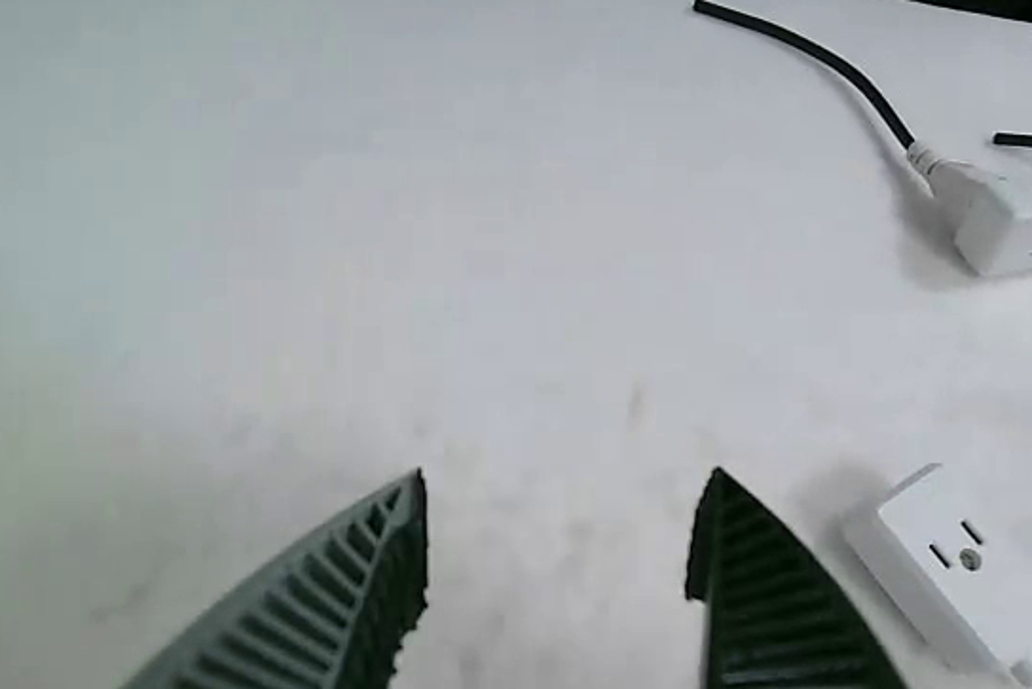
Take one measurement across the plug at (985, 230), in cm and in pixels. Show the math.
Physical span ≈ 2.8 cm
Endpoints: (974, 268), (1002, 178)
Apparent span = √((1002 − 974)² + (268 − 178)²) = 94 px
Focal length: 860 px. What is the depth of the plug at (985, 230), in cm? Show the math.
Depth = focal length × physical span ÷ apparent span = 860 × 2.8 ÷ 94 = 25.6 cm
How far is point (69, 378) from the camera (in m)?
0.24
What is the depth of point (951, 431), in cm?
24.1
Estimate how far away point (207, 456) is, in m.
0.23
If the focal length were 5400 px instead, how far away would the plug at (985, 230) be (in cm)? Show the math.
Depth = focal length × physical span ÷ apparent span = 5400 × 2.8 ÷ 94 = 160.9 cm
